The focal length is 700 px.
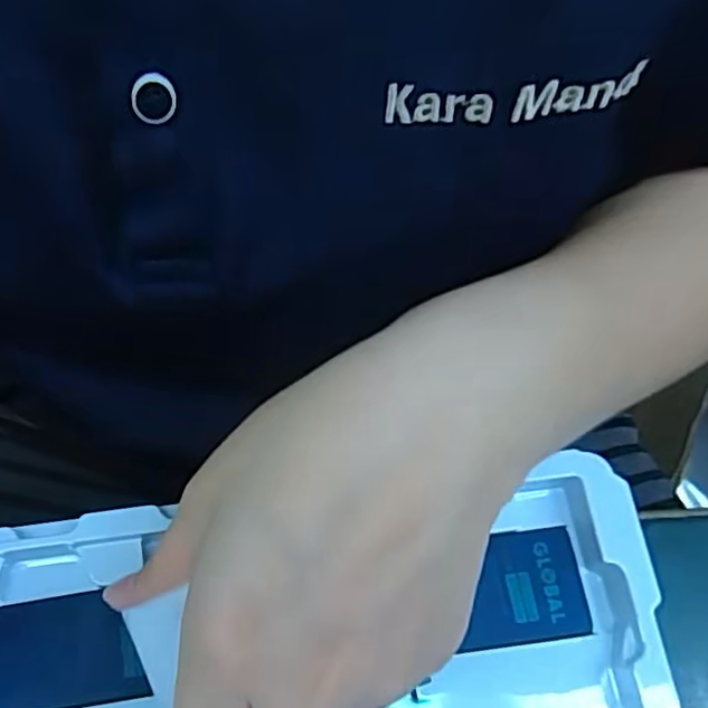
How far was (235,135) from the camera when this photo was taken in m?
0.205

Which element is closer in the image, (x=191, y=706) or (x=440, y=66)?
(x=191, y=706)

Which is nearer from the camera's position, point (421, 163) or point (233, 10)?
point (233, 10)

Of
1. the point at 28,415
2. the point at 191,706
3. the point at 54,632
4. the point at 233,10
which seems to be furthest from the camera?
the point at 28,415

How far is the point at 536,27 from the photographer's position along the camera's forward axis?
0.647 ft

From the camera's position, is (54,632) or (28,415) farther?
(28,415)

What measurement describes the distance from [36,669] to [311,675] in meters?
0.107

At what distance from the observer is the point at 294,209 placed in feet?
0.720

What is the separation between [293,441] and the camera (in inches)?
6.94

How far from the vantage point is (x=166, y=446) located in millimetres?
347

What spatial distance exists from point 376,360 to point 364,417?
1.7 cm

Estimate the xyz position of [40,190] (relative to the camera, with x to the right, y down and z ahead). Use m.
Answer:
(-0.093, -0.046, 0.206)

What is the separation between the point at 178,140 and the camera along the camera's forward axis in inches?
7.96

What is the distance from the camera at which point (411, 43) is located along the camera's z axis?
0.649 feet

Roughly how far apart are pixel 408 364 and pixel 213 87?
8.8 cm

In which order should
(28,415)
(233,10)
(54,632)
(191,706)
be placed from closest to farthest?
(191,706) → (233,10) → (54,632) → (28,415)

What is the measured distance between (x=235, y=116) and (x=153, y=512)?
0.124 meters

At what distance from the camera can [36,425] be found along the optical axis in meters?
0.390

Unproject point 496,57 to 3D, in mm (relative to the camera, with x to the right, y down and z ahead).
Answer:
(31, -68, 200)

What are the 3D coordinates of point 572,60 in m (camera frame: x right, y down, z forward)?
(0.049, -0.067, 0.205)

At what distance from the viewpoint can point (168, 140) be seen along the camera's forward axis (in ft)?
0.662
